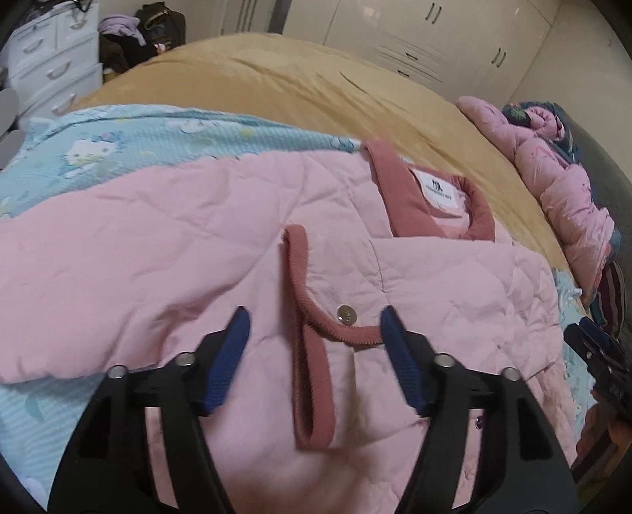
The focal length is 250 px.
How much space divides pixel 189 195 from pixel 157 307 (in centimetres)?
9.8

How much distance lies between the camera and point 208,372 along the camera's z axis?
0.228 ft

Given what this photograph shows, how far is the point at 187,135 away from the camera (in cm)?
25.5

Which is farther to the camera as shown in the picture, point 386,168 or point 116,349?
point 386,168

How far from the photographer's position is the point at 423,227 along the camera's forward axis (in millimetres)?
254

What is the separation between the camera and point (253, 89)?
40.0 centimetres

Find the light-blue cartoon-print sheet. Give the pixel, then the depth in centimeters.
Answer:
[113,143], 21.3 centimeters

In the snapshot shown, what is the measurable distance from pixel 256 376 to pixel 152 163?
0.803 feet

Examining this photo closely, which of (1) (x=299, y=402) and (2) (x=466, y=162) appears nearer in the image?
(1) (x=299, y=402)

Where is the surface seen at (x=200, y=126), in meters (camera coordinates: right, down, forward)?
(-0.152, -0.171, 0.269)

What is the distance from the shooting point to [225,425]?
0.111 meters

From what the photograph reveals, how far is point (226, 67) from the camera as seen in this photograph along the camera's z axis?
1.478ft

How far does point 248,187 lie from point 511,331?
290 mm

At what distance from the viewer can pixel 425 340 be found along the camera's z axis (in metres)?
0.086

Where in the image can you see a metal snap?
(346, 315)

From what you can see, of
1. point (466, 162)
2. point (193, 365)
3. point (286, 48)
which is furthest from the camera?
point (286, 48)

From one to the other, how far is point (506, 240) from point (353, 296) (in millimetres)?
347

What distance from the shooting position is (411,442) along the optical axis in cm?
13.6

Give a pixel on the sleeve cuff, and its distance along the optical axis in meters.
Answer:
[310,357], 0.128 meters

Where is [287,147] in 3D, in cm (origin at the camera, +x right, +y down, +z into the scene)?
(-3.5, -13.5, 28.6)
